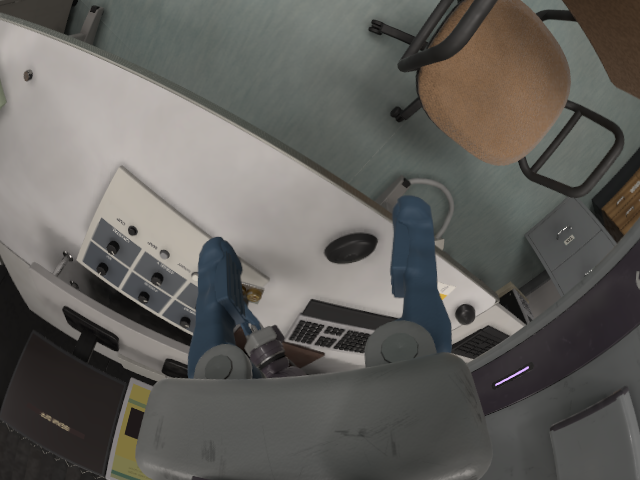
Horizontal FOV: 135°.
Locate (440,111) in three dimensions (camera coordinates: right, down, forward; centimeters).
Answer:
(30.8, -32.9, 59.5)

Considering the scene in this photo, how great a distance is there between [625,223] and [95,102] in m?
2.378

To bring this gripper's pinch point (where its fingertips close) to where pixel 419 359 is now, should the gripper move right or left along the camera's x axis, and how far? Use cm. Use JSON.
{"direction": "right", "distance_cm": 2.2}

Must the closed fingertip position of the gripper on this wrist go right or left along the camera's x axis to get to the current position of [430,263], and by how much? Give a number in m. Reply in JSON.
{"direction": "right", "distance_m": 0.039}

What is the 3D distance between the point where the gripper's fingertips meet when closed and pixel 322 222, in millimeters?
392

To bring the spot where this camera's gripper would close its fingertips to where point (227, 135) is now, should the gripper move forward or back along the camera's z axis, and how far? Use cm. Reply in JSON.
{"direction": "forward", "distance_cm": 27.4}

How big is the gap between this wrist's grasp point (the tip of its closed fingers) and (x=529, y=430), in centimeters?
25.4

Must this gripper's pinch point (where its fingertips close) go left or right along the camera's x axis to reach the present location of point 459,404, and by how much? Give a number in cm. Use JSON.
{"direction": "right", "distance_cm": 2.7}

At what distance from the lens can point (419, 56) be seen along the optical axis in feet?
1.361

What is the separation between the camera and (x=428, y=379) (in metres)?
0.040

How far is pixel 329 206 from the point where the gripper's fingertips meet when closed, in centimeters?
37.0

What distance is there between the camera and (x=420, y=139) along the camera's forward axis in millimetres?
1123

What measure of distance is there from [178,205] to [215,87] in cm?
77.9

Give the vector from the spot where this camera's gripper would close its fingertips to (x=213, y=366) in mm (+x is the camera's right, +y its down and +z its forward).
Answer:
(-27, 39, -55)

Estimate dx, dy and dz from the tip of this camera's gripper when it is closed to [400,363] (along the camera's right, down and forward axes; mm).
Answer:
(19, 25, -77)

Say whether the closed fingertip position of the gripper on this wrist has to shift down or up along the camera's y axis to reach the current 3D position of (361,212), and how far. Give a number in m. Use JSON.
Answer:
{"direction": "up", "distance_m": 0.048}

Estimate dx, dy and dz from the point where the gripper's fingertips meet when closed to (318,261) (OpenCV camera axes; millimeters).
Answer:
(1, 49, 464)

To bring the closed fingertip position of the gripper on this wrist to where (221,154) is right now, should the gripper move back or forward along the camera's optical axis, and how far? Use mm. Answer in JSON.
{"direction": "forward", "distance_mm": 296}

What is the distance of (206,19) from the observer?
769 millimetres

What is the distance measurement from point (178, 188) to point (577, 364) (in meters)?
0.616
